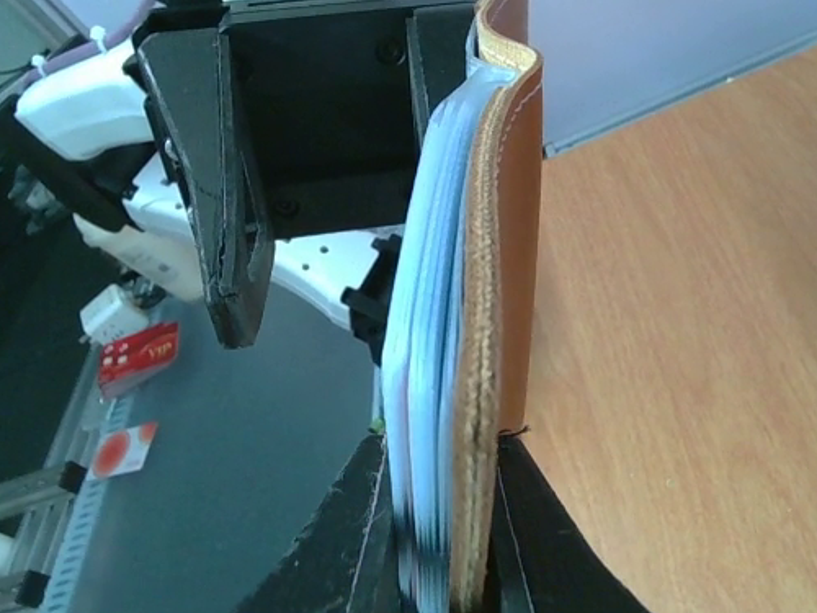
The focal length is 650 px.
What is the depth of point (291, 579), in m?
0.06
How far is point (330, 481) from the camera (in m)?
0.55
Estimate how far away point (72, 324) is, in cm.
278.3
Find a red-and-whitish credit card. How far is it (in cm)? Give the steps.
Position in the image: (133, 358)
Edges: (99, 377), (179, 333)
Size in the image = √((179 - 99)² + (377 - 333)²) = 91 px
Actual size ≈ 10.9 cm
Depth = focal length · actual size / size in the image = 650 · 10.9 / 91 = 77.9 cm
